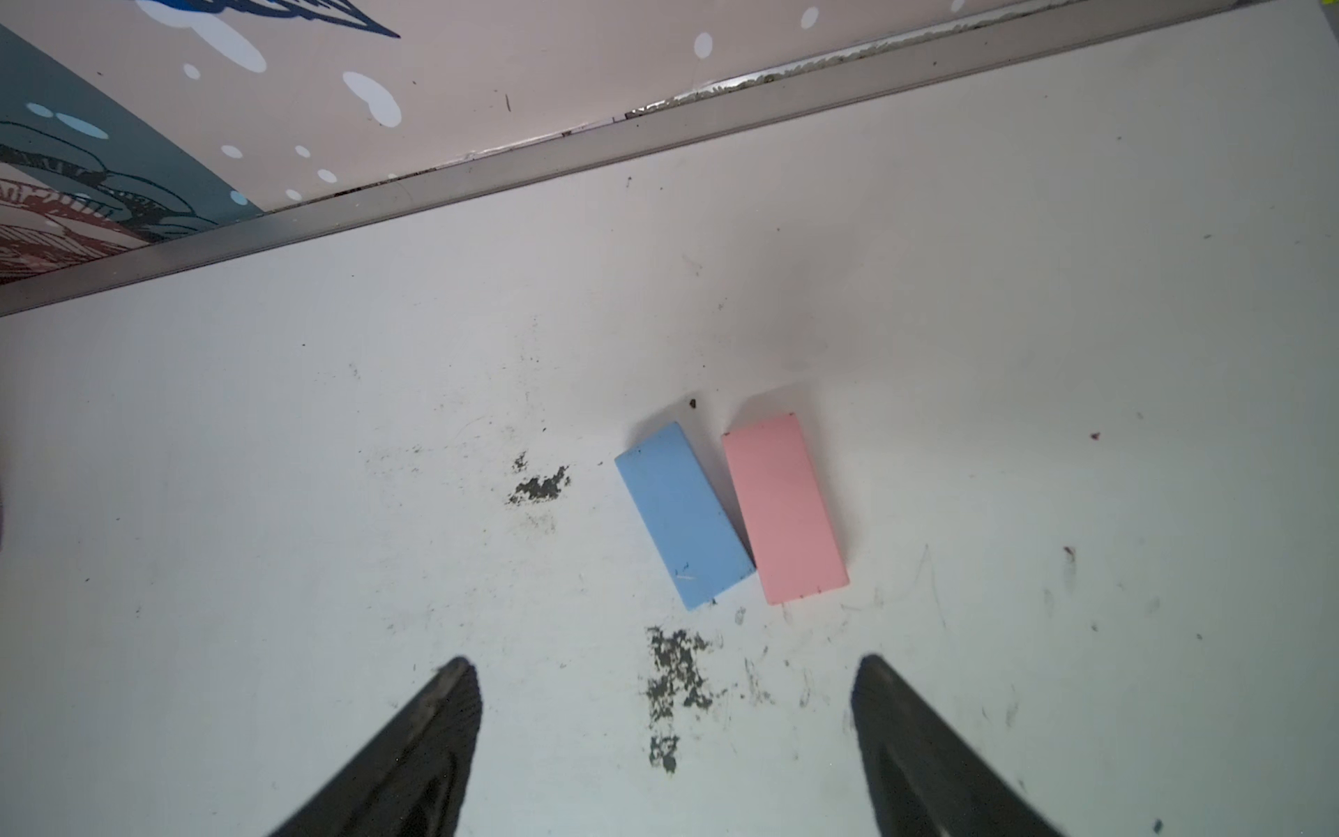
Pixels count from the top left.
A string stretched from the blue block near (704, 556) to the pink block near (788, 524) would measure 0.032 metres.
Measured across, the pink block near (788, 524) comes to 0.029 metres.
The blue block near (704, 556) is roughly 0.028 metres across.
